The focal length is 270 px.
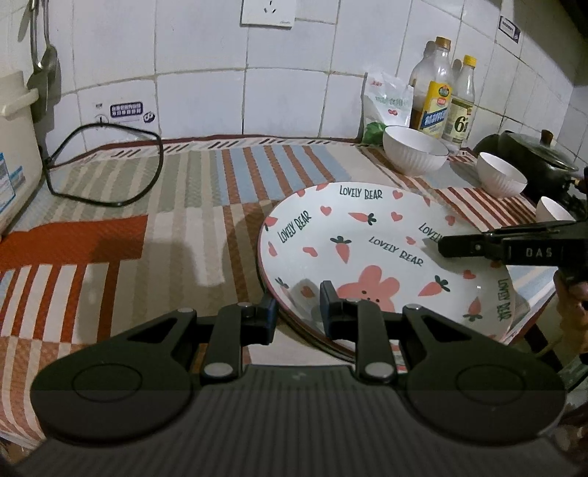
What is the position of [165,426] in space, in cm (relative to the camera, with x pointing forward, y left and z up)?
(3.9, 2.6, -4.0)

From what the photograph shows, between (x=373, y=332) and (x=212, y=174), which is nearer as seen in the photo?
(x=373, y=332)

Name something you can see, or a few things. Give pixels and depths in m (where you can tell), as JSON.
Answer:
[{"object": "counter", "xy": [191, 206], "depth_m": 0.306}, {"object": "dark lidded pot", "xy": [540, 158]}]

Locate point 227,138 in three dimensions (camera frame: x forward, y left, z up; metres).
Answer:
(0.454, 0.121, 0.155)

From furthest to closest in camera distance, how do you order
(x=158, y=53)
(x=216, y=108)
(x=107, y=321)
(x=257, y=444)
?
(x=216, y=108) → (x=158, y=53) → (x=107, y=321) → (x=257, y=444)

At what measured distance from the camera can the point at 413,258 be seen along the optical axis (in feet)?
0.726

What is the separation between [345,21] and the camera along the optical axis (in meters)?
0.381

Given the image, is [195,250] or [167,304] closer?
[167,304]

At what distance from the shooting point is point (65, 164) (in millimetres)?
359

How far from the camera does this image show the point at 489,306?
0.163 meters

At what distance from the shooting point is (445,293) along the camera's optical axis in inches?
7.44

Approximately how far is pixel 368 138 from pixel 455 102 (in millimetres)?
238

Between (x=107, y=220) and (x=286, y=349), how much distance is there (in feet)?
0.814

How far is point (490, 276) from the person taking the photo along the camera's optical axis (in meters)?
0.179

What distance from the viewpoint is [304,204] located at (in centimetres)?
23.4

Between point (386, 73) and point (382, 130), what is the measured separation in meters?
0.125

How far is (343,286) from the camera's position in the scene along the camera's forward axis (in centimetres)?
20.0

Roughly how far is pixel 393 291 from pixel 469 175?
0.454 m
